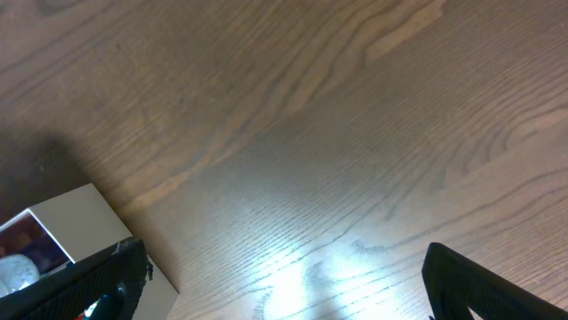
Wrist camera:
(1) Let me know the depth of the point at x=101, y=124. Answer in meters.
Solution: 0.351
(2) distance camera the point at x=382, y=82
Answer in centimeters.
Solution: 33.6
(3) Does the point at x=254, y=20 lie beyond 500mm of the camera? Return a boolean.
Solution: False
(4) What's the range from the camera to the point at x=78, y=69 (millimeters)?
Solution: 340
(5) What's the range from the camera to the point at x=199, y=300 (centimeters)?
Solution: 39.2
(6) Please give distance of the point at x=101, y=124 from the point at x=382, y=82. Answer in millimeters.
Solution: 343
